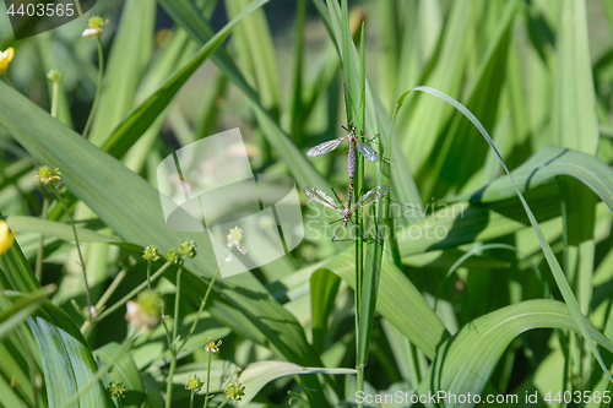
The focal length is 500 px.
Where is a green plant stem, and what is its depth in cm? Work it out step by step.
Position in the image: (79, 251)
Endpoints: (52, 183), (92, 320)
Apparent size = sqrt((92 - 52)^2 + (320 - 183)^2) = 143 px
Actual size: about 6.0 cm
Distance = focal length * actual size / apparent size = 500 * 6.0 / 143 = 21.0 cm
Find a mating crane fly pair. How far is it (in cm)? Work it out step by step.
Position in the image: (351, 174)
Endpoints: (332, 240), (358, 108)
Apparent size = sqrt((358 - 332)^2 + (240 - 108)^2) = 135 px
Actual size: about 5.6 cm
Distance = focal length * actual size / apparent size = 500 * 5.6 / 135 = 20.7 cm
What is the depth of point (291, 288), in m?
0.282
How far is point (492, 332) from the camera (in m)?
0.218
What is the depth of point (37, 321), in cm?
19.8
